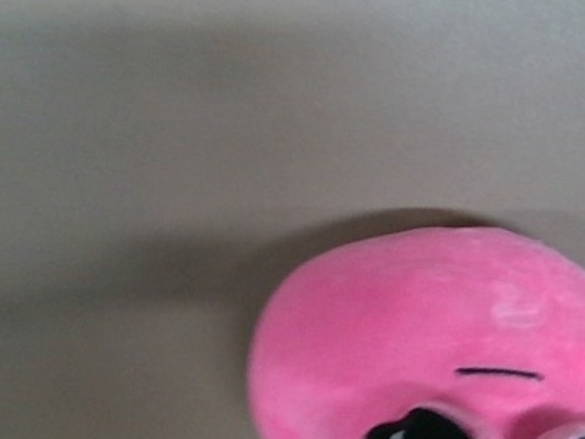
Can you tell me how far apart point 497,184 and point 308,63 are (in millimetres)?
110

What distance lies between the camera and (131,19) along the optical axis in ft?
1.08

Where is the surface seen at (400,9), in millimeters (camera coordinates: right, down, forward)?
(50, -95, 316)

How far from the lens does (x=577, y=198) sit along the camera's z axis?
33.2 cm

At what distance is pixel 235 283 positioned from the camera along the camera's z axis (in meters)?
0.36

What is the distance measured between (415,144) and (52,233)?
7.56 inches

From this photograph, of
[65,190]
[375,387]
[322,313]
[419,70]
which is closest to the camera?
[375,387]

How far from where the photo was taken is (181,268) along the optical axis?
1.192ft

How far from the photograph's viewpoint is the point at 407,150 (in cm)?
33.4

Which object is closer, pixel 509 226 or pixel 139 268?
pixel 509 226

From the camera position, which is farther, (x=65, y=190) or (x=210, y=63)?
(x=65, y=190)

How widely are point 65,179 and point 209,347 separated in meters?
0.12

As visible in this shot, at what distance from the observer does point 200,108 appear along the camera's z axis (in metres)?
0.34

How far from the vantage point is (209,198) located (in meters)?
0.35

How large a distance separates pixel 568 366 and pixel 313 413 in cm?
10.1

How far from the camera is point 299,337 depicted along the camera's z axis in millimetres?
276

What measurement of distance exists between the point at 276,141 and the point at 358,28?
65mm

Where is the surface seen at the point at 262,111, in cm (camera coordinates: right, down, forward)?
(-1.3, -5.1, 33.5)

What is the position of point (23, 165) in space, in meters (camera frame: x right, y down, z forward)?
(-0.132, -0.025, 0.355)

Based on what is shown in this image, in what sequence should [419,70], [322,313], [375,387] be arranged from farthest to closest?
1. [419,70]
2. [322,313]
3. [375,387]

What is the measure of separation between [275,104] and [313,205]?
5.3cm

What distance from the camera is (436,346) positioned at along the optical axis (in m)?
0.24

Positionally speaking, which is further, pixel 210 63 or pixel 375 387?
pixel 210 63
